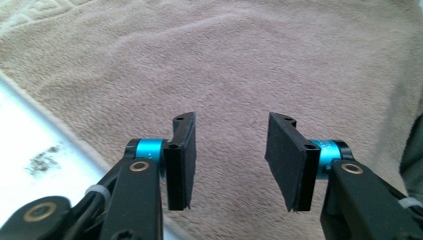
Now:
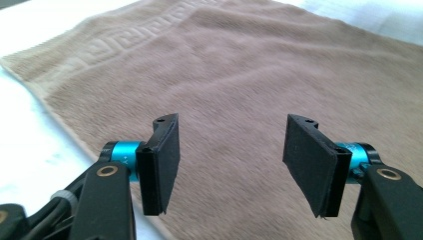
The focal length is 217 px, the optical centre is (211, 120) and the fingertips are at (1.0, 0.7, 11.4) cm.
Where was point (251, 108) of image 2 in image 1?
[201, 51]
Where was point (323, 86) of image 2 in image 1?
[278, 29]
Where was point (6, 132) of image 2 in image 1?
out of view
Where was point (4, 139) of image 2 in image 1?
out of view
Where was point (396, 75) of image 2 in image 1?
[352, 17]
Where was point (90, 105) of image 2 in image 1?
[34, 58]
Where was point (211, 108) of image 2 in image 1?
[159, 54]
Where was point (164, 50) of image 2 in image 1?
[117, 5]
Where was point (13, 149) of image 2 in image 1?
out of view
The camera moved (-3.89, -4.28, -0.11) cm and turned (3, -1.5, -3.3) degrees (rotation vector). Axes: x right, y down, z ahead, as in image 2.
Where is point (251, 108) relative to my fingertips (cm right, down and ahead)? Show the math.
Same point in image 1: (201, 51)
Lens distortion: small
With the camera's turn undone = (201, 51) rotated by (-3, 1.5, 3.3) degrees = (210, 63)
Shift in y = 63 - 108 = -45 px
Pixels from centre = 63 - 120 = -57 px
Depth = (focal length · move down - pixels from centre · move ahead) / shift = (217 · (-4.28) - (-57) · (-0.11)) / (-45) = (-928.76 - 6.27) / (-45) = -935.03 / (-45) = 20.8 cm
Right of the camera = (x - centre x) · depth / focal length = (251 - 211) · 20.8 / 217 = 3.8 cm
Down from the camera = (y - centre y) · depth / focal length = (108 - 120) · 20.8 / 217 = -1.2 cm
Offset = (right, down, depth) - fingertips = (3.8, -1.2, 20.8) - (1.0, 0.7, 11.4) = (2.8, -1.9, 9.4) cm
Between the fingers? no
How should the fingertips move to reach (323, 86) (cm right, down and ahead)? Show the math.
Same point in image 1: (278, 29)
Lens distortion: small
With the camera's turn undone = (278, 29) rotated by (-3, 1.5, 3.3) degrees = (288, 45)
Shift in y = 45 - 86 = -41 px
Pixels from centre = 45 - 120 = -75 px
Depth = (focal length · move down - pixels from centre · move ahead) / shift = (217 · (-4.28) - (-75) · (-0.11)) / (-41) = (-928.76 - 8.25) / (-41) = -937.01 / (-41) = 22.9 cm
Right of the camera = (x - centre x) · depth / focal length = (323 - 211) · 22.9 / 217 = 11.8 cm
Down from the camera = (y - centre y) · depth / focal length = (86 - 120) · 22.9 / 217 = -3.6 cm
Offset = (right, down, depth) - fingertips = (11.8, -3.6, 22.9) - (1.0, 0.7, 11.4) = (10.8, -4.3, 11.5) cm
Between the fingers? no
